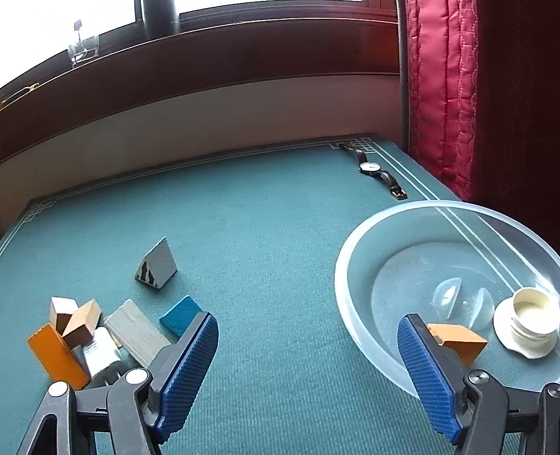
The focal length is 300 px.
Q1. Determine whether pixel (347, 348) or pixel (482, 389) is closer to the camera.
A1. pixel (482, 389)

Q2. Determine whether pixel (272, 129) or pixel (547, 281) is closer to the camera.
A2. pixel (547, 281)

Q3. Determine whether pixel (324, 186) or pixel (530, 271) is closer to the camera.
A3. pixel (530, 271)

Q4. Determine the distance from pixel (482, 389) to pixel (324, 186).
A4. 13.8 inches

Q5. please estimate depth for pixel (478, 42)
A5. 9.6 inches

